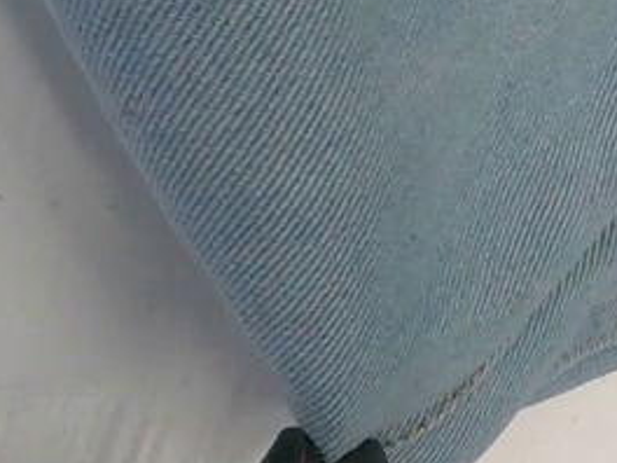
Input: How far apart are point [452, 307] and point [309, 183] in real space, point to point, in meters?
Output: 0.031 meters
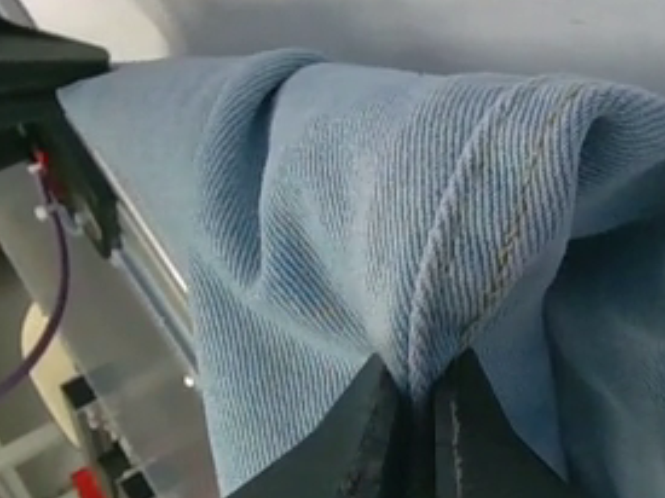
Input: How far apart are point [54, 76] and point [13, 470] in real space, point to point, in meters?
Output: 2.452 meters
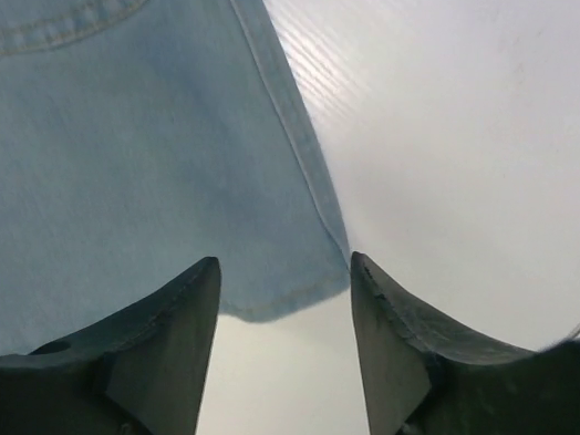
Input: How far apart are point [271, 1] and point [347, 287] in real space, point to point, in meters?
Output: 0.175 meters
